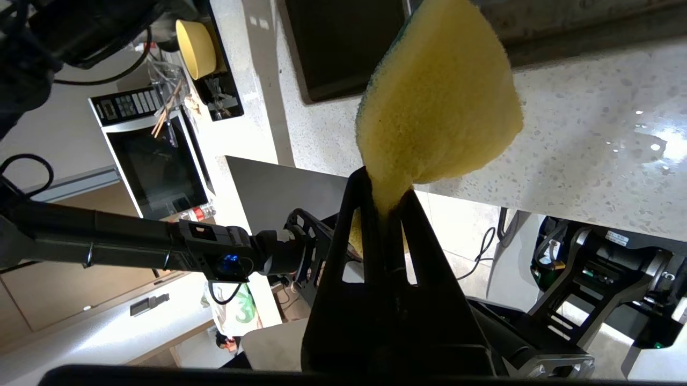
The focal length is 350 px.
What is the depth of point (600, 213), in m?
0.207
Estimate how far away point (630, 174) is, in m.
0.187
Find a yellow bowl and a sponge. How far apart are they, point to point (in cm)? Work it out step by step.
Yellow bowl: pixel (194, 38), depth ≈ 71.0 cm
Sponge: pixel (440, 117), depth ≈ 10.3 cm
Difference in the image plane ≈ 45.5 cm
Depth difference = 71.0 − 10.3 = 60.7 cm
Total distance = √(difference in the image plane² + depth difference²) = √(45.5² + 60.7²) = 75.9 cm
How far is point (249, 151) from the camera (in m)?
0.780
